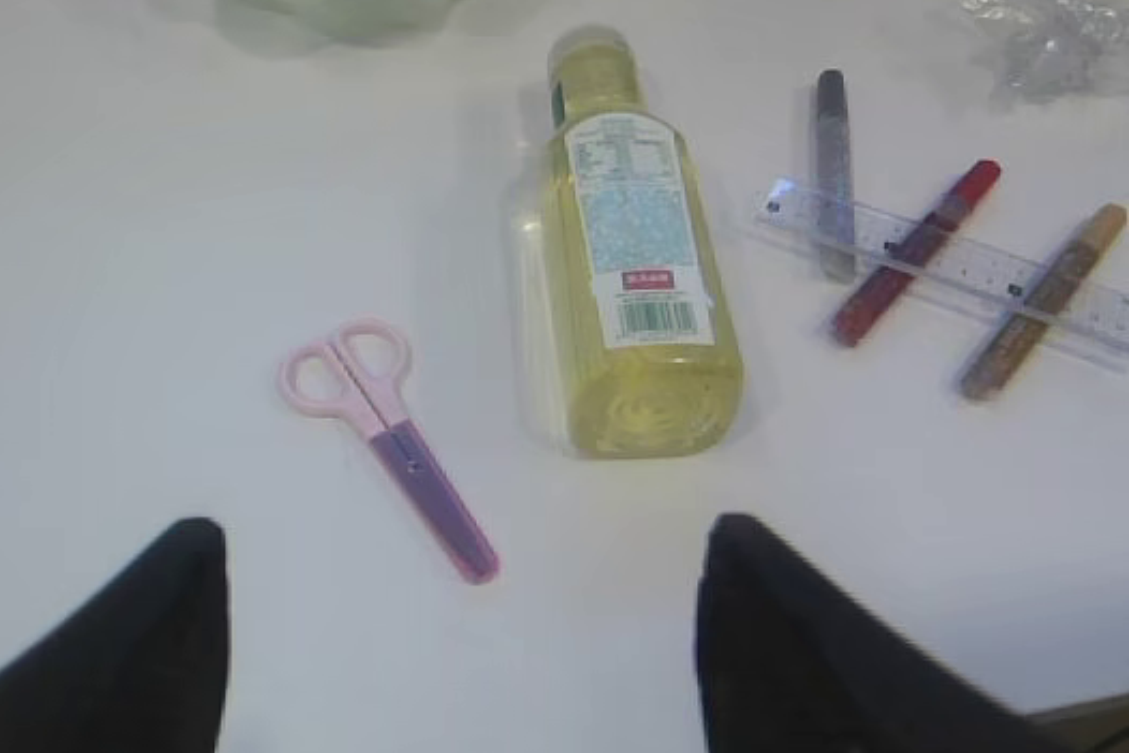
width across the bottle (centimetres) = 6.0
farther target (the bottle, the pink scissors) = pink scissors
